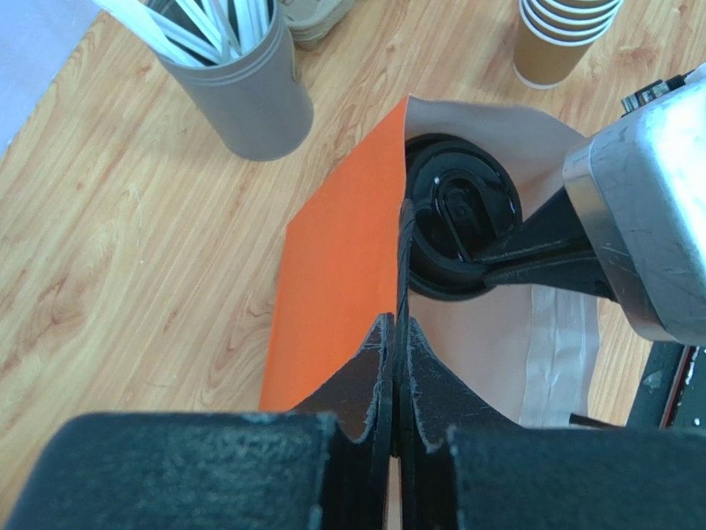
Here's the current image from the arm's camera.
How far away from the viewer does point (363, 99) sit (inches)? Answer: ~20.7 in
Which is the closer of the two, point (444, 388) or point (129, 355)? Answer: Point (444, 388)
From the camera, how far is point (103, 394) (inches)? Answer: ~19.0 in
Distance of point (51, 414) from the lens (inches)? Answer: ~19.1 in
